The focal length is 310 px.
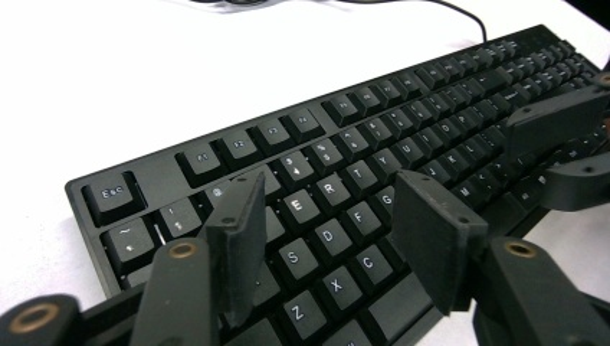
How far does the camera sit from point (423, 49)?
27.7 centimetres

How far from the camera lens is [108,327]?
0.062m

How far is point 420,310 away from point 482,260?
7.7 centimetres

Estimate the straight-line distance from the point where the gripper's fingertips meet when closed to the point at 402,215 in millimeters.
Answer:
27

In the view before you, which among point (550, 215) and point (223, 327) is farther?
point (550, 215)

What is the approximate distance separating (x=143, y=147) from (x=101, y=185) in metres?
0.042

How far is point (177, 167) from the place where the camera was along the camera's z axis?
139 mm

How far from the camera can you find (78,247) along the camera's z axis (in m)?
0.130

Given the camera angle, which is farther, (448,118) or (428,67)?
(428,67)

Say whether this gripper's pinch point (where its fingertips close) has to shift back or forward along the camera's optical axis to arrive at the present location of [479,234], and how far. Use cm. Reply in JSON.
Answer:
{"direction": "back", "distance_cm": 4.4}

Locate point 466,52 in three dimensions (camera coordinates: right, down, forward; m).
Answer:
(0.129, -0.096, 0.248)

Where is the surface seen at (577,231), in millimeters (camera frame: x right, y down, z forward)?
(181, 39, 206)

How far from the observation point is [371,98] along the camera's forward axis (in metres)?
0.189

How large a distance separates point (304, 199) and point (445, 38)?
0.247 m

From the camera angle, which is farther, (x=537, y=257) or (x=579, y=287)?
(x=579, y=287)

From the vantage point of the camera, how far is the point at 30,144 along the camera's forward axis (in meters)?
0.148

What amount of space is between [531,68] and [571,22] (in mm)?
219

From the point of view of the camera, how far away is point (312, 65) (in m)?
0.229

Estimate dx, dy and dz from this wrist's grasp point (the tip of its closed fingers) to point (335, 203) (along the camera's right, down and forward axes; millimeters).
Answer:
(5, 7, 33)

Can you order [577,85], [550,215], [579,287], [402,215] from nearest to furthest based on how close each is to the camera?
[402,215]
[579,287]
[550,215]
[577,85]

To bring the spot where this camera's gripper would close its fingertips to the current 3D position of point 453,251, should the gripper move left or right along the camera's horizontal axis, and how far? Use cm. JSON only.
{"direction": "right", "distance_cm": 2.4}

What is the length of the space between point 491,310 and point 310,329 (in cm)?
7.2

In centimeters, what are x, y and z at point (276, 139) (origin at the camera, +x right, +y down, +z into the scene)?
(-1.4, -1.7, 15.6)

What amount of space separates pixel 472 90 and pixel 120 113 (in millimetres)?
228

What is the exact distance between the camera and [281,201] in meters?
0.141

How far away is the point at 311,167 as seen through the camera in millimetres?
152

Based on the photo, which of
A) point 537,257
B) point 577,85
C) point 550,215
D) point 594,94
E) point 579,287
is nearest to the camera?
point 537,257
